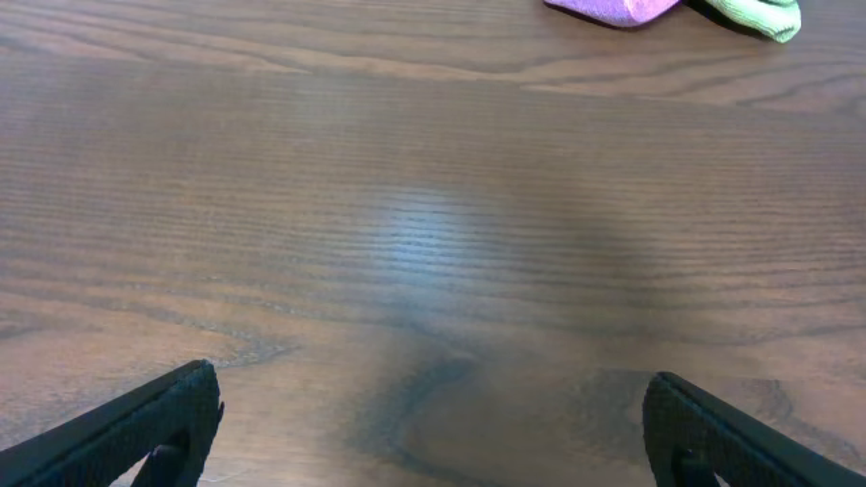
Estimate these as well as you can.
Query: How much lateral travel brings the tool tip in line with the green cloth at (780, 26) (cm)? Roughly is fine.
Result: 25 cm right.
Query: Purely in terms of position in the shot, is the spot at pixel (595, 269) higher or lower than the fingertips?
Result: Higher.
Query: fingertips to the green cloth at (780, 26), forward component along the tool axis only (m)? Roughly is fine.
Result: Approximately 0.28 m.
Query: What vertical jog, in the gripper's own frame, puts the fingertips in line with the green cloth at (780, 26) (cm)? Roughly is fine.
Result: 8 cm up.
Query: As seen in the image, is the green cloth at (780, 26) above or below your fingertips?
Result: Above.
